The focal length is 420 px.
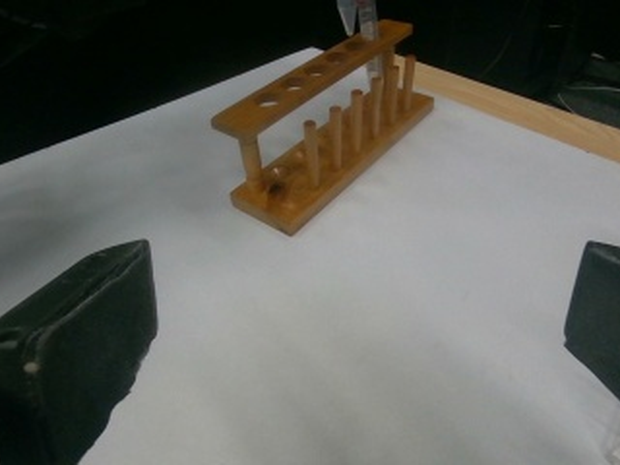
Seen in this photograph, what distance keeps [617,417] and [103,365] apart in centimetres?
25.2

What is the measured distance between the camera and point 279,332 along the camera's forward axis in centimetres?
26.9

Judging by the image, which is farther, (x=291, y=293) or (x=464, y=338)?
(x=291, y=293)

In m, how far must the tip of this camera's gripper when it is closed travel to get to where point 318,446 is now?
0.147

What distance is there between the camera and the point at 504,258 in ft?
0.976

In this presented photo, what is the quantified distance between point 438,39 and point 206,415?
1.536m

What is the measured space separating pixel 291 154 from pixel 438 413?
0.251 m

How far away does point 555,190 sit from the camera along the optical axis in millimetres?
345

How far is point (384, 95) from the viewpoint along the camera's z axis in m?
0.398

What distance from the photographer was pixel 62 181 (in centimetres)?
41.2

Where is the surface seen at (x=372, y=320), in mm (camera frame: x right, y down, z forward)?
(40, 56, 270)

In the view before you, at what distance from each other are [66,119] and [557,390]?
690mm

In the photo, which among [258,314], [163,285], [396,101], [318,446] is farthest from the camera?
[396,101]

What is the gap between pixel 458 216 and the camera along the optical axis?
33.3 cm

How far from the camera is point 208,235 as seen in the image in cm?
34.1

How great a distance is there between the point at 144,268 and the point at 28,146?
63.6cm

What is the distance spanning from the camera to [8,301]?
30.3cm

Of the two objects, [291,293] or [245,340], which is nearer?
[245,340]

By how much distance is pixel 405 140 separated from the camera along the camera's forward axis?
16.47 inches

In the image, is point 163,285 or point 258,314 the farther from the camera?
point 163,285

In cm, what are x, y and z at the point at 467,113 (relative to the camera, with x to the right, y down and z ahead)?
(16.9, -12.7, 44.5)

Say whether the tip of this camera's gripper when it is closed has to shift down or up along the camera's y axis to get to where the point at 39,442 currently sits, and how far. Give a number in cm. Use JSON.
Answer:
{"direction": "down", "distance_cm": 2.2}

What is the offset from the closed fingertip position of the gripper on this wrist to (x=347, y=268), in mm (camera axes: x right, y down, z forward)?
(17, 19, 192)

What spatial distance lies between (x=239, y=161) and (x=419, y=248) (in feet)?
0.654

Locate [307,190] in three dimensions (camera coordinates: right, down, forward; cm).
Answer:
(-0.2, -3.4, 34.7)

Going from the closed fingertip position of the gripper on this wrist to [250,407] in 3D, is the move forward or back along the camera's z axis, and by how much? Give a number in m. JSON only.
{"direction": "forward", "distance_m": 0.122}

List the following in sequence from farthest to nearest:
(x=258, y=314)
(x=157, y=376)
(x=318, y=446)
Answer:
(x=258, y=314) → (x=157, y=376) → (x=318, y=446)
